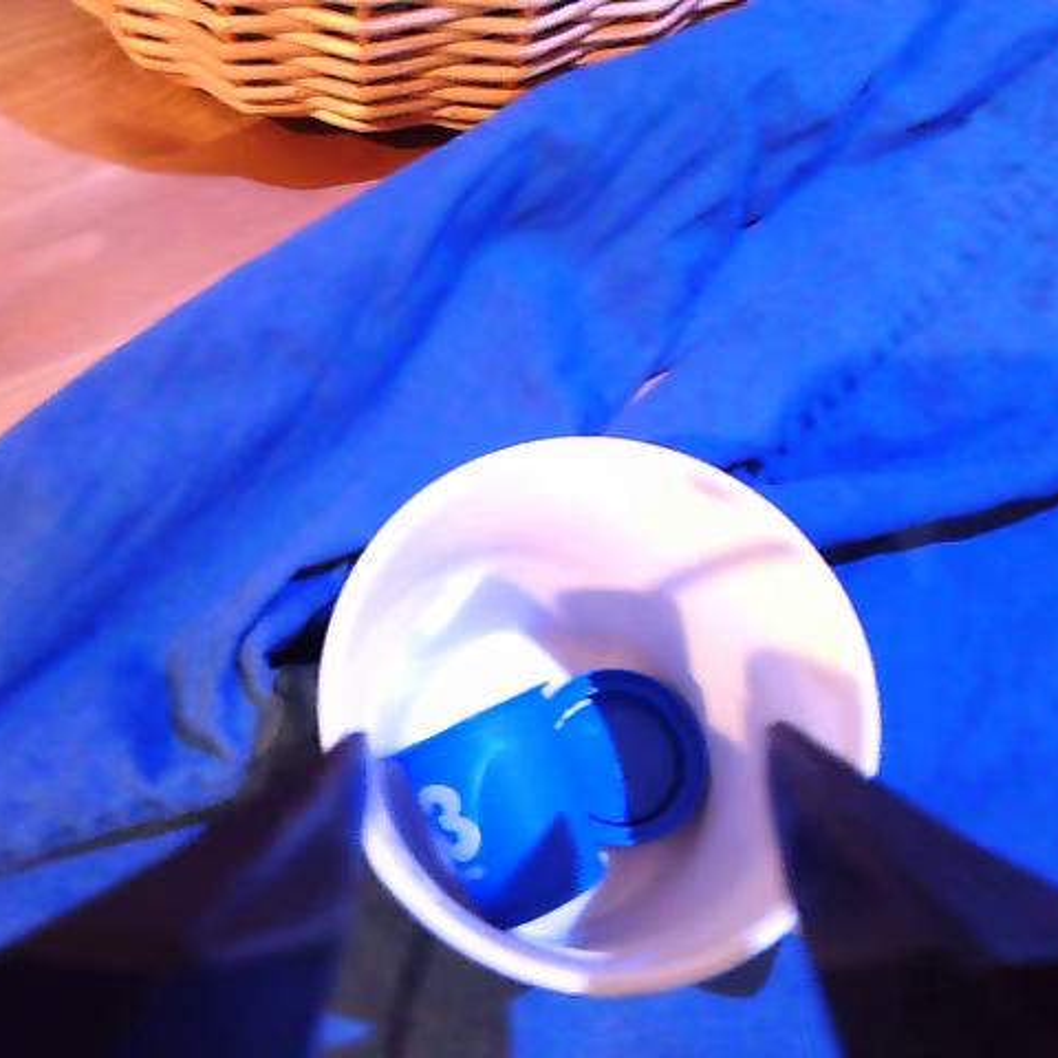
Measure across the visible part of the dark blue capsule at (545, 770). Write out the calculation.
Real span ≈ 3.4 cm
Opposite edges: (512, 699), (600, 883)
Span in the image = √((600 - 512)² + (883 - 699)²) = 204 px
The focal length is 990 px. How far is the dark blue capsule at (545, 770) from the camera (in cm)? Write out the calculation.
Depth = focal length × real span / span in the image = 990 × 3.4 / 204 = 16.5 cm
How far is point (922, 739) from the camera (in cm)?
22.7
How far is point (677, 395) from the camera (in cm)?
23.5
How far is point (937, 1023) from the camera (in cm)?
8.2
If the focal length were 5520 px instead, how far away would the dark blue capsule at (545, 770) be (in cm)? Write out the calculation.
Depth = focal length × real span / span in the image = 5520 × 3.4 / 204 = 92.0 cm
